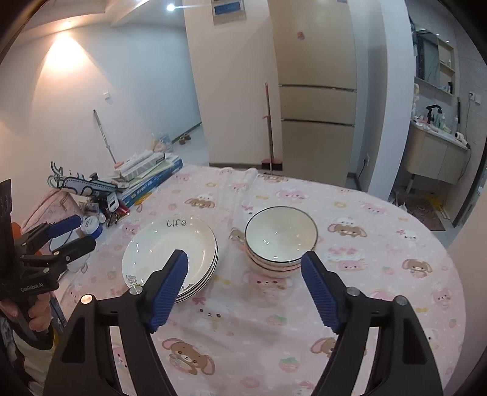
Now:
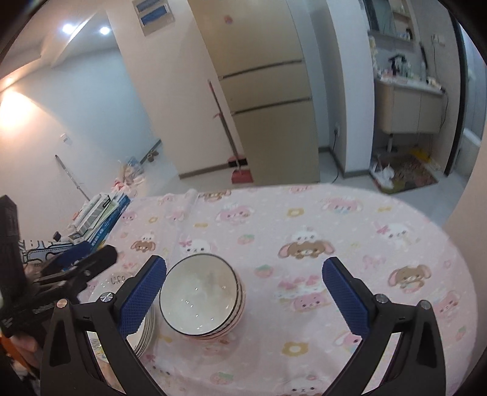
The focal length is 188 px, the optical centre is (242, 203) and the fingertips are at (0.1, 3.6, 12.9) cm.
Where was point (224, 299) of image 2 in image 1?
[296, 244]
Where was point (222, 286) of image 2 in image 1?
[296, 235]
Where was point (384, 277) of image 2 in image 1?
[400, 262]
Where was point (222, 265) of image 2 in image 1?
[304, 218]
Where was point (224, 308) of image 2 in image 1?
[295, 250]
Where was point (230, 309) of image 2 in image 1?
[302, 252]
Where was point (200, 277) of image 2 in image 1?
[281, 224]
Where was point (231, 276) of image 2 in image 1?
[311, 227]
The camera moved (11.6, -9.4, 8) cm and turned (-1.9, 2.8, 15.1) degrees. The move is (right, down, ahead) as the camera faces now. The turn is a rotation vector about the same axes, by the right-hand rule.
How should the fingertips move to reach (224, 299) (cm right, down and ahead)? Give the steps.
In image 1: (296, 244)
Lens distortion: too large to triangulate
Depth ≈ 21.2 cm
Right of the camera ≈ -2.3 cm
Down from the camera ≈ 12.0 cm
From the fingertips = (right, down, depth) - fingertips = (-2.3, 12.0, 21.2) - (0.1, 3.6, 12.9) = (-2.4, 8.4, 8.3) cm
Is that point where the fingertips would close? no
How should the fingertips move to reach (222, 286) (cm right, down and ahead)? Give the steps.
In image 1: (296, 235)
Lens distortion: too large to triangulate
Depth ≈ 22.9 cm
Right of the camera ≈ -2.6 cm
Down from the camera ≈ 10.9 cm
From the fingertips = (right, down, depth) - fingertips = (-2.6, 10.9, 22.9) - (0.1, 3.6, 12.9) = (-2.7, 7.3, 10.0) cm
Is that point where the fingertips would close? no
